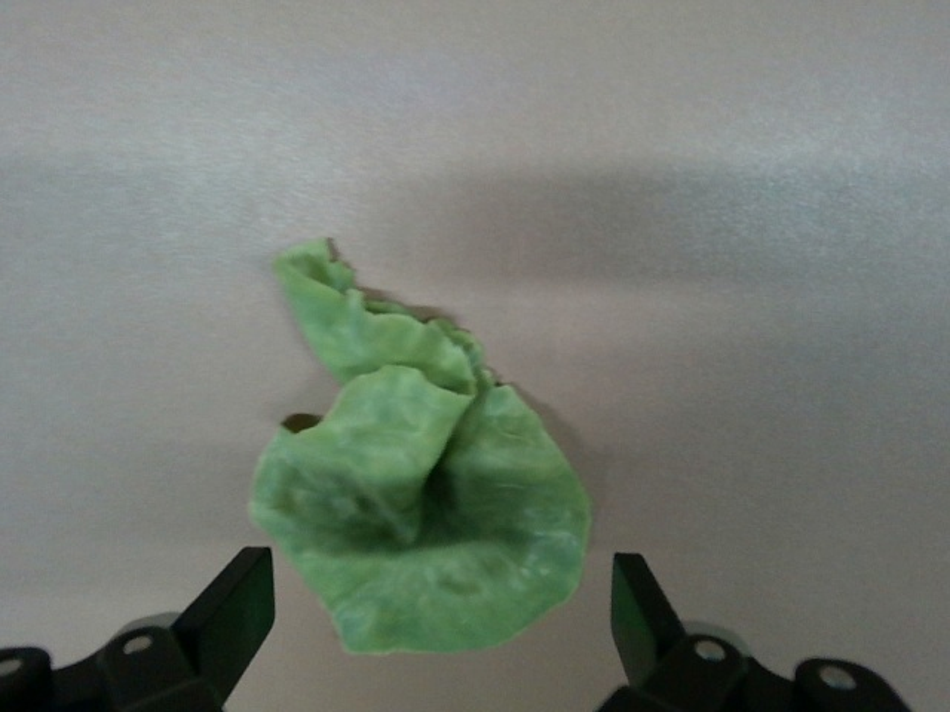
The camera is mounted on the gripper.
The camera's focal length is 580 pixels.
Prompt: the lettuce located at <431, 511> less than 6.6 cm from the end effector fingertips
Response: yes

